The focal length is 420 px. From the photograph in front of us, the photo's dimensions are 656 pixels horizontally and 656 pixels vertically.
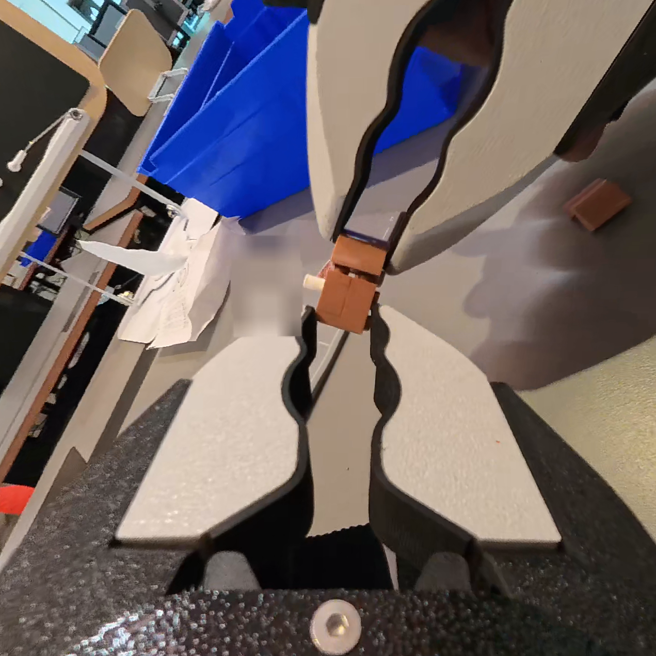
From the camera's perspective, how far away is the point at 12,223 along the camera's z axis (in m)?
0.473

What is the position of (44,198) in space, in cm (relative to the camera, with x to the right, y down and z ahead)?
(-32.4, -14.7, 49.8)

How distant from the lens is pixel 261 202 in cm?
40.7

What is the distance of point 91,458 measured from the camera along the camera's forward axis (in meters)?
0.455

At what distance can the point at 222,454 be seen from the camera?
0.075m

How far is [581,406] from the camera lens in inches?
5.56

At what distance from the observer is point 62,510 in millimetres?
67

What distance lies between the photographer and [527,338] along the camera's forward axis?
16.7 cm

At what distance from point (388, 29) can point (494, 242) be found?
0.123 meters

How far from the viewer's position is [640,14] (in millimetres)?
88

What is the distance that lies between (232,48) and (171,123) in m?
0.130

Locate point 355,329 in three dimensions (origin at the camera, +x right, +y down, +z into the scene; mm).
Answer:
(9, 1, 127)

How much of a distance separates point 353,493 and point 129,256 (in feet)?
1.235

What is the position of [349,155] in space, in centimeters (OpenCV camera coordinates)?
(0.6, -4.7, 11.6)

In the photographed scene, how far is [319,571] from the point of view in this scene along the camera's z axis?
0.177 metres
